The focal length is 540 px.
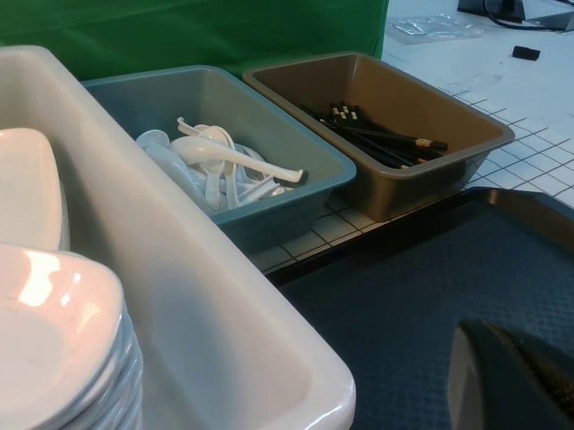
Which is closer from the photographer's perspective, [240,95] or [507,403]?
[507,403]

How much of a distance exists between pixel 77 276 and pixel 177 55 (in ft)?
1.507

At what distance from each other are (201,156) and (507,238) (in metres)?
0.360

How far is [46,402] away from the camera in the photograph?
0.235m

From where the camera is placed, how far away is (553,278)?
0.575 metres

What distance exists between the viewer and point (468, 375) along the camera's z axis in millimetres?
99

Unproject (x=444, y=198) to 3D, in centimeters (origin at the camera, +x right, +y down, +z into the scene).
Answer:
(19.5, -2.0, 66.9)

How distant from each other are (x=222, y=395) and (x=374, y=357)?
15.8 cm

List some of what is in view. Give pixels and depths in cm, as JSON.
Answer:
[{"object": "tray", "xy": [415, 280], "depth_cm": 54.7}]

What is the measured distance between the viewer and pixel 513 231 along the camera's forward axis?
24.94 inches

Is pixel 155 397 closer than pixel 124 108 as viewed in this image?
Yes

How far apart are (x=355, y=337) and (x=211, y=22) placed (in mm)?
447

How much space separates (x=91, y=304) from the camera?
0.292m

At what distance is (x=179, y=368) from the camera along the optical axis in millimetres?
408

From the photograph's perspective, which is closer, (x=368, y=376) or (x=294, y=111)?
(x=368, y=376)

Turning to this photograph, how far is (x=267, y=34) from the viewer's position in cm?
76.1

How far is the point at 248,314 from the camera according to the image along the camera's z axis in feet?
1.018

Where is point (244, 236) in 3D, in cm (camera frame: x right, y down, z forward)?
(-4.1, 2.1, 52.0)
